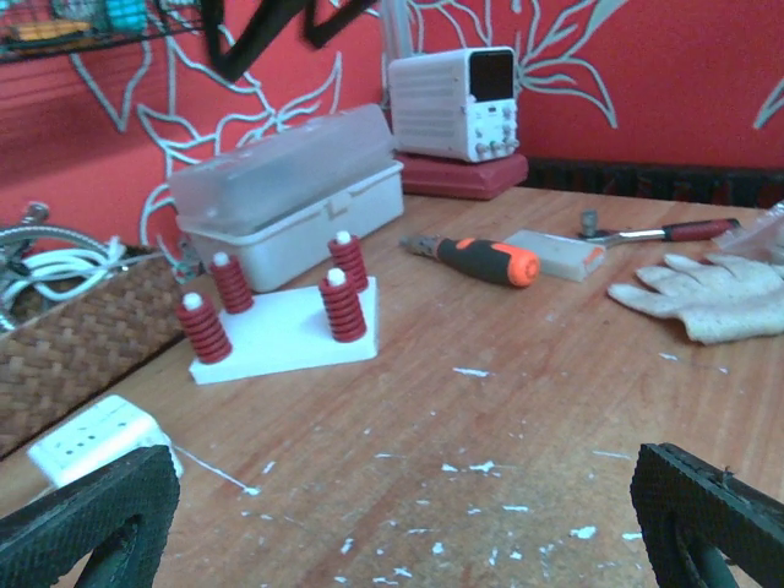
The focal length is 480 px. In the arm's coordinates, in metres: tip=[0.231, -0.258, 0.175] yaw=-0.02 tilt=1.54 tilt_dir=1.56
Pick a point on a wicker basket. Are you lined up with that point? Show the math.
Wicker basket: pixel (66, 354)
Where the gripper would land if it went straight down: below the picture
Gap right in the picture ~ -0.295 m
Gap up in the picture ~ 0.247 m
Picture right, in the arm's axes = (cos(yaw), sin(yaw)) = (cos(-0.02), sin(-0.02)) = (1.000, -0.020)
Picture up, in the arm's axes = (-sin(yaw), cos(yaw)) = (0.020, 1.000)
Move = gap right * picture right + gap up * picture up = -0.295 * (1.000, -0.020) + 0.247 * (0.020, 1.000) = (-0.290, 0.253) m
Target = tip + move = (0.231, -0.258) + (-0.290, 0.253) = (-0.059, -0.005) m
Length of the move = sqrt((-0.290)**2 + 0.253**2) = 0.385 m
Lined up (within 0.02 m)? 0.385 >= 0.02, so no
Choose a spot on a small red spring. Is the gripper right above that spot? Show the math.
Small red spring: pixel (197, 315)
Where the gripper would land if it went straight down: below the picture
Gap right in the picture ~ -0.183 m
Gap up in the picture ~ 0.262 m
Picture right, in the arm's axes = (cos(yaw), sin(yaw)) = (cos(-0.02), sin(-0.02)) = (1.000, -0.020)
Picture up, in the arm's axes = (-sin(yaw), cos(yaw)) = (0.020, 1.000)
Move = gap right * picture right + gap up * picture up = -0.183 * (1.000, -0.020) + 0.262 * (0.020, 1.000) = (-0.178, 0.266) m
Target = tip + move = (0.231, -0.258) + (-0.178, 0.266) = (0.053, 0.008) m
Length of the move = sqrt((-0.178)**2 + 0.266**2) = 0.320 m
Lined up (within 0.02 m)? 0.320 >= 0.02, so no
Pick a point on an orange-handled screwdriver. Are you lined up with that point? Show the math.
Orange-handled screwdriver: pixel (494, 262)
Where the gripper would land if it went straight down: below the picture
Gap right in the picture ~ 0.064 m
Gap up in the picture ~ 0.345 m
Picture right, in the arm's axes = (cos(yaw), sin(yaw)) = (cos(-0.02), sin(-0.02)) = (1.000, -0.020)
Picture up, in the arm's axes = (-sin(yaw), cos(yaw)) = (0.020, 1.000)
Move = gap right * picture right + gap up * picture up = 0.064 * (1.000, -0.020) + 0.345 * (0.020, 1.000) = (0.071, 0.344) m
Target = tip + move = (0.231, -0.258) + (0.071, 0.344) = (0.302, 0.086) m
Length of the move = sqrt(0.071**2 + 0.344**2) = 0.351 m
Lined up (within 0.02 m)? 0.351 >= 0.02, so no
